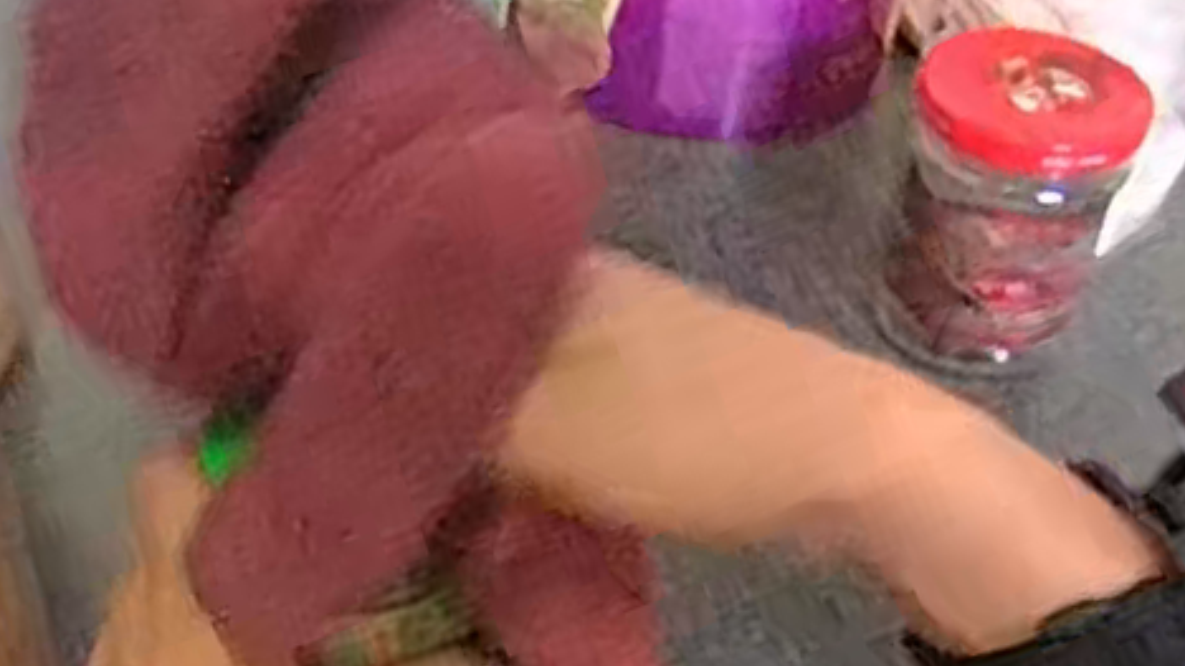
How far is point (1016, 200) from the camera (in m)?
0.452
